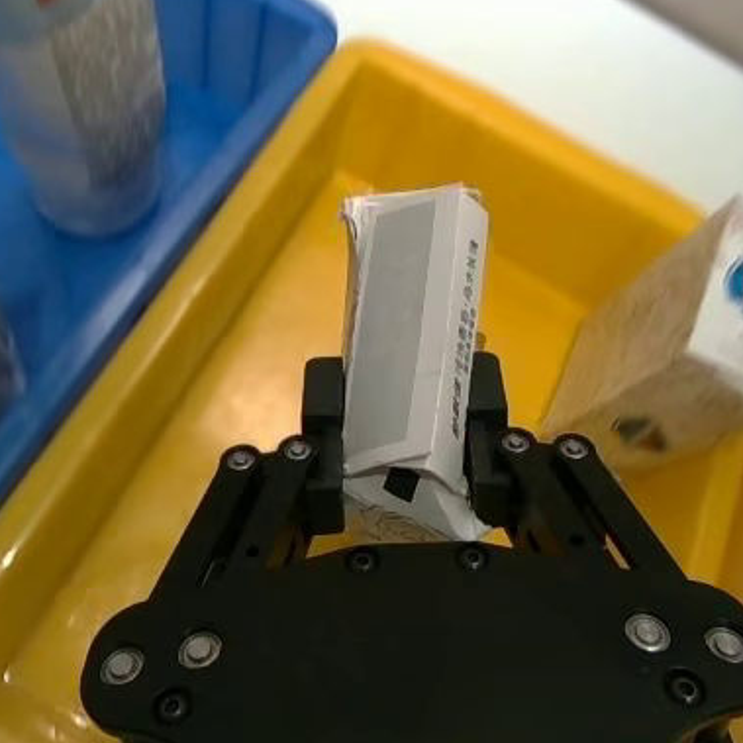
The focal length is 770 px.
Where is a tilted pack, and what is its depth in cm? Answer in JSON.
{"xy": [412, 328], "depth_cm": 16.6}
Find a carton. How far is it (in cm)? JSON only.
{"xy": [702, 349], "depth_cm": 20.5}
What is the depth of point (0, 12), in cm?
16.2
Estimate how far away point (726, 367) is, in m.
0.204
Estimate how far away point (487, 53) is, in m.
0.364
